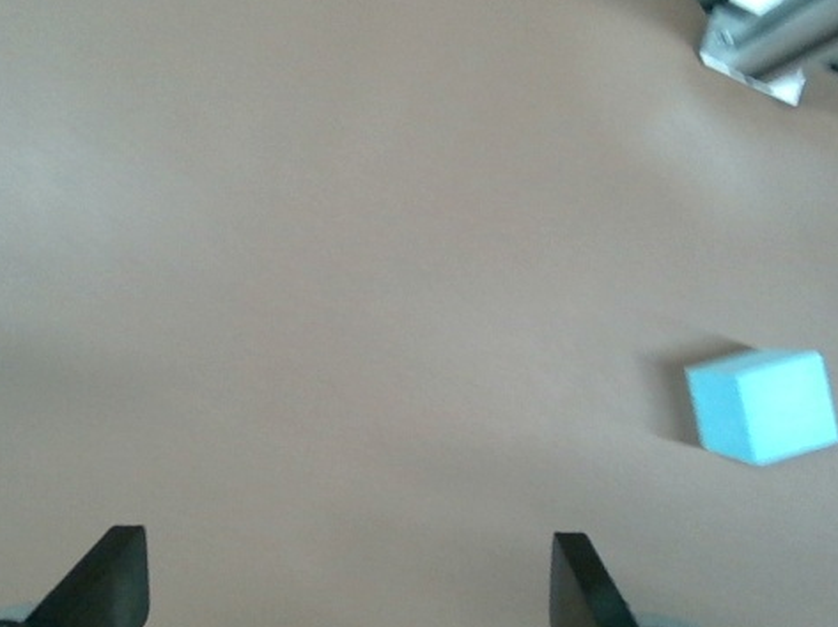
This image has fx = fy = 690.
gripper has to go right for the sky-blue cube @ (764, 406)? Yes
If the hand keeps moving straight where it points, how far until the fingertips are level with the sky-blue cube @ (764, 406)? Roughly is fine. ~26 cm
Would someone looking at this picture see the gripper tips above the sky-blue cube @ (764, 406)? No
